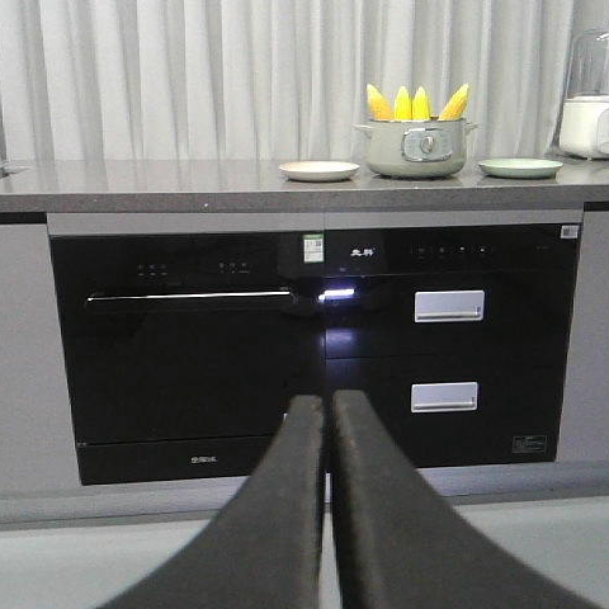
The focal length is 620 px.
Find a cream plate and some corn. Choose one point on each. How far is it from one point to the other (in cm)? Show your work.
Cream plate: pixel (302, 170), depth ~ 155.1 cm
Corn: pixel (381, 108), depth ~ 151.2 cm
Offset in the image plane ~ 23.9 cm
Depth offset = 155.1 - 151.2 = 3.9 cm
Total distance = sqrt(offset in the image plane**2 + depth offset**2) = sqrt(23.9**2 + 3.9**2) = 24.2 cm
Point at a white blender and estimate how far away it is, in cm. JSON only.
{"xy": [603, 107], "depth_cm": 177.1}
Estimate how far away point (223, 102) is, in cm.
190.2
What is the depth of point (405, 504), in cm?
7.9
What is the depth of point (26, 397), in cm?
142.7
